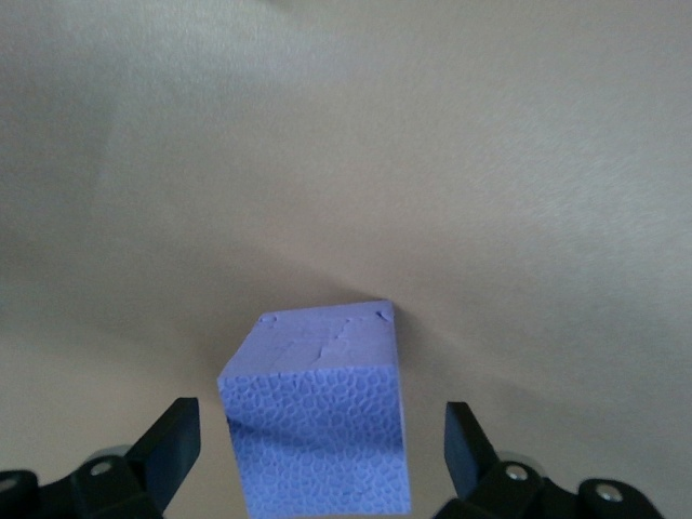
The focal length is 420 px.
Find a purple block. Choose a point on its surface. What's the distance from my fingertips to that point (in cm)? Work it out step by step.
Where the fingertips would meet: pixel (323, 422), depth: about 16.4 cm
Purple block: pixel (308, 388), depth: about 13.0 cm
Ahead = object depth - fingertip depth = 13.0 - 16.4 = -3.4 cm
Right of the fingertips: about -0.2 cm
Down from the fingertips: about -2.4 cm
Total distance = sqrt(ahead^2 + right^2 + down^2) = sqrt((-3.4)^2 + (-0.2)^2 + (-2.4)^2) = 4.2 cm
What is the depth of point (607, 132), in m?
0.166
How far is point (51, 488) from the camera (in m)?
0.103
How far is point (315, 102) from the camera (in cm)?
17.0
